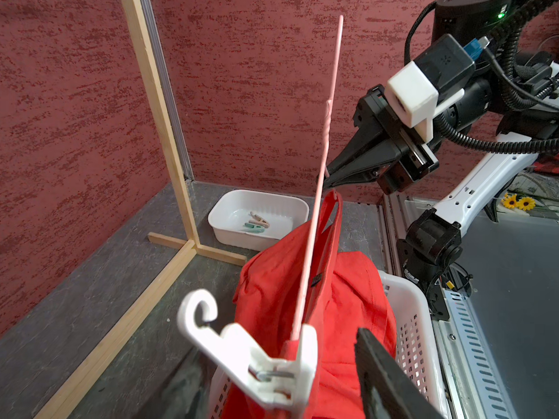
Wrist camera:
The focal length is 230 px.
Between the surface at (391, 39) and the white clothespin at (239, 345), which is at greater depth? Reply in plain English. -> My answer is the surface at (391, 39).
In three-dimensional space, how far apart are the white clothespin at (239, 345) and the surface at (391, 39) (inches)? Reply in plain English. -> Roughly 27.5 in.
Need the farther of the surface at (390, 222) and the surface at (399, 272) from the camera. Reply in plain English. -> The surface at (390, 222) sits farther back.
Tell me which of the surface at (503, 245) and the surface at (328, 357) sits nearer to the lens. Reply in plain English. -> The closer one is the surface at (328, 357).
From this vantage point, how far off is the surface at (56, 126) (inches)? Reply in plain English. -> About 19.4 in from the camera.
